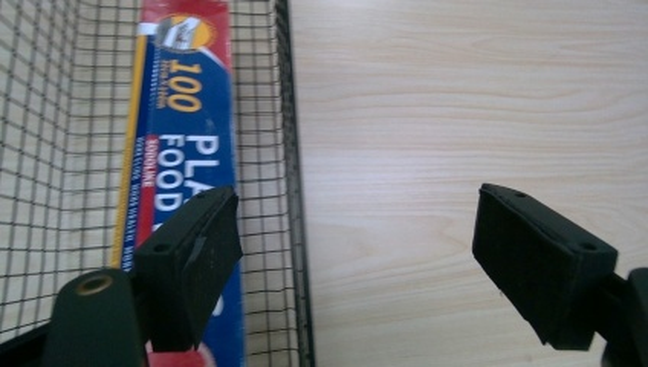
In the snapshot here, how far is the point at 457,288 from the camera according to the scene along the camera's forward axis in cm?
25.4

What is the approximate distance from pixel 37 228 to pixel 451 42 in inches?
13.92

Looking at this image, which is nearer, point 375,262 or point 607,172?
point 375,262

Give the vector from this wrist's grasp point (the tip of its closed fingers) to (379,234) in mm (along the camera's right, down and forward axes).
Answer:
(33, 31, 139)

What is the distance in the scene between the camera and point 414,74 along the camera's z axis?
28.9 centimetres

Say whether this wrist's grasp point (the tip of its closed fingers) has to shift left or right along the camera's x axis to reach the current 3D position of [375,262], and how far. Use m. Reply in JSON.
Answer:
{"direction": "right", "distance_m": 0.028}

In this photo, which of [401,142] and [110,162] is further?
[401,142]

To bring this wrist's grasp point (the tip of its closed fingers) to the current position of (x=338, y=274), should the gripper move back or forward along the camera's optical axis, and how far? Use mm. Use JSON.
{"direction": "forward", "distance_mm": 127}

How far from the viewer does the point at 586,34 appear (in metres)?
0.337

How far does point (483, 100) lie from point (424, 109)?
2.38 inches

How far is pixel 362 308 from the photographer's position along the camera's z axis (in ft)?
0.781

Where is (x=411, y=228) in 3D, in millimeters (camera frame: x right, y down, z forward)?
(68, 35, 258)

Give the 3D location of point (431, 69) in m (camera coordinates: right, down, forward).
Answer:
(0.095, -0.101, 0.294)

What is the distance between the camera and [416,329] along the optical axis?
0.241 m

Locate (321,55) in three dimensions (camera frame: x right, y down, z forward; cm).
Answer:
(-0.2, -10.7, 27.7)

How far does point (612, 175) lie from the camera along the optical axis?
0.303 m

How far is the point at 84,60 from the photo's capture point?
0.791ft

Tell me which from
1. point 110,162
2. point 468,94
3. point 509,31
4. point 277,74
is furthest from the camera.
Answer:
point 509,31

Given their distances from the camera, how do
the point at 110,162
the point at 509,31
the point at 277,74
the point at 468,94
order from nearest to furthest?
the point at 110,162
the point at 277,74
the point at 468,94
the point at 509,31

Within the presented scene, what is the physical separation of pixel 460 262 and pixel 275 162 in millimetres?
163

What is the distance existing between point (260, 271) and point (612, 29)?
0.426 meters

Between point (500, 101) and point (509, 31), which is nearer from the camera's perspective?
point (500, 101)

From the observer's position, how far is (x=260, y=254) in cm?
23.5

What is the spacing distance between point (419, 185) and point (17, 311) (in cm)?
28.1

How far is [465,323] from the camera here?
9.80 inches

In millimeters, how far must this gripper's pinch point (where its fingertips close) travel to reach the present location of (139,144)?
111

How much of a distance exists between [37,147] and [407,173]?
264mm
